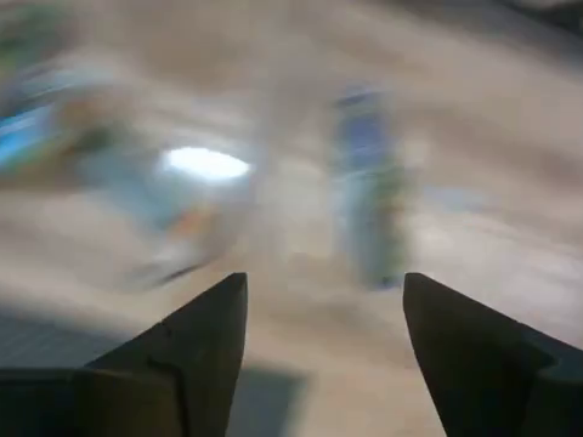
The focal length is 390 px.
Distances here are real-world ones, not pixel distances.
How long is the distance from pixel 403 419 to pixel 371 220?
138mm

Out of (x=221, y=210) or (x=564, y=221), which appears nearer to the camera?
(x=221, y=210)

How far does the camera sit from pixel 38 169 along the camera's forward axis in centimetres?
25.4

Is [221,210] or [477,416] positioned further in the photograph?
[221,210]

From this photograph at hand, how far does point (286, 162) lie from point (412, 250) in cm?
10.8

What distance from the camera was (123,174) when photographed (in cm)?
26.1

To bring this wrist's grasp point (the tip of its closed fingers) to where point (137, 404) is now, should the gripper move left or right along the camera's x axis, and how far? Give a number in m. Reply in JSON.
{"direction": "left", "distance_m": 0.028}

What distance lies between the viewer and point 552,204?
29.1 centimetres

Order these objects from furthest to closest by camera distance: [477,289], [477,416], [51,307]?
[477,289] → [51,307] → [477,416]

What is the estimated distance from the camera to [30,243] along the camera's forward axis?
25.1cm

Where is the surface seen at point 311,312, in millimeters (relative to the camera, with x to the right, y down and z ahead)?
(13, 63, 267)

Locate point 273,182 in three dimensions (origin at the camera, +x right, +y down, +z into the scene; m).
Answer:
(-0.012, -0.025, 0.271)

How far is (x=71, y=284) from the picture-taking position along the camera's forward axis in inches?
9.89

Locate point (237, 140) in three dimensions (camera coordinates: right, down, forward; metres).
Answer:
(-0.037, -0.054, 0.271)

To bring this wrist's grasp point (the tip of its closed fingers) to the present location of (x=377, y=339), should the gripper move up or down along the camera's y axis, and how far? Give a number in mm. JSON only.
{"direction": "down", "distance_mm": 64}

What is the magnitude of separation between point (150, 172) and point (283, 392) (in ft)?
0.560

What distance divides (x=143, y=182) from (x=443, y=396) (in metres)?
0.229

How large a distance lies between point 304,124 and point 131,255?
0.479 feet

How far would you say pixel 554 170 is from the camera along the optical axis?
0.965 feet

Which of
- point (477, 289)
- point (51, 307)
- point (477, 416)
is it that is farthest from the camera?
point (477, 289)

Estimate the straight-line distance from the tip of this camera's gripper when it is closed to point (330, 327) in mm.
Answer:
168

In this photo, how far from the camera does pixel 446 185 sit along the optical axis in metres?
0.284

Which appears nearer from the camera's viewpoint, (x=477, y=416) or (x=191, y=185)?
(x=477, y=416)

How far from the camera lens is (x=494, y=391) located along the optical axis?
0.221ft

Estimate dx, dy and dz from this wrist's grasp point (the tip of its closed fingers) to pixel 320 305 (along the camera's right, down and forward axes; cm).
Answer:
(1.0, 4.0, 15.9)

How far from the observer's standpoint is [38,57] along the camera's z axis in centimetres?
26.1

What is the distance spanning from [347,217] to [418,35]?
0.479ft
